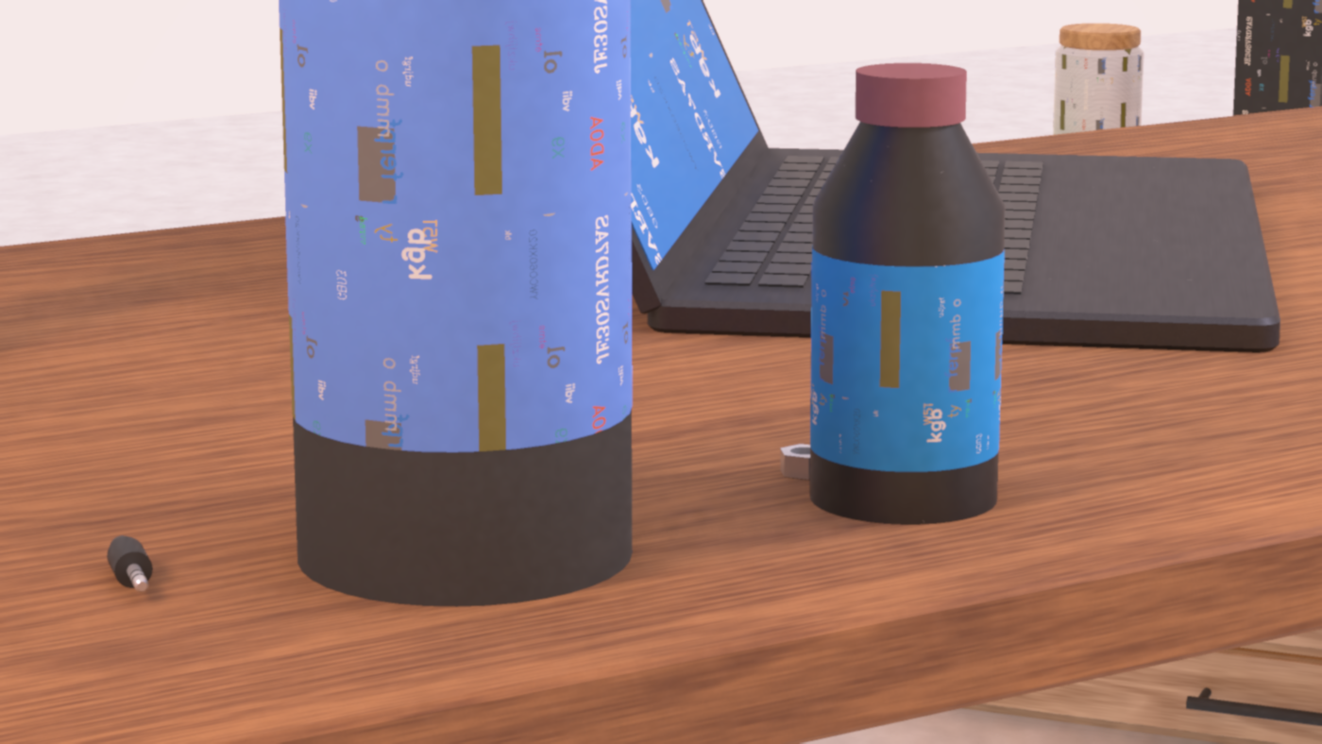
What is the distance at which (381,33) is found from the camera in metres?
0.706

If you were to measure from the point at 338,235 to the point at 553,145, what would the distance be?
57mm

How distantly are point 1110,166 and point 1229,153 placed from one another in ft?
0.410

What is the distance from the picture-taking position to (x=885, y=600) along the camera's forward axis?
74.2 centimetres

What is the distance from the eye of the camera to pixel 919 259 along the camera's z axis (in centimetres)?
78.7

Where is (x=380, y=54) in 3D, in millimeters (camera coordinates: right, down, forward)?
(-67, -76, 707)

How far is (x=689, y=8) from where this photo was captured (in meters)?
1.275

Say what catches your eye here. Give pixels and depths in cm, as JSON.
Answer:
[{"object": "laptop", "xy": [1063, 222], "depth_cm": 115.5}]

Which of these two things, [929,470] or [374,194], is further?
[929,470]

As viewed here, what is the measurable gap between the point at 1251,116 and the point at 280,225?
0.529m

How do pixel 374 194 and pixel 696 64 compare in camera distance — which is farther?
pixel 696 64

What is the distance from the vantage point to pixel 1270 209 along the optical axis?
124.5 cm

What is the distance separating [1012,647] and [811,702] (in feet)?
0.200

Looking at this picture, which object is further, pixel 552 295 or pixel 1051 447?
pixel 1051 447

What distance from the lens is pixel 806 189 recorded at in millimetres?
1225

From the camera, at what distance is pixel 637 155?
3.522ft

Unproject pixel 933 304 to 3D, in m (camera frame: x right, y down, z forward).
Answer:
(0.073, -0.018, 0.791)

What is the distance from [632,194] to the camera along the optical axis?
3.416ft
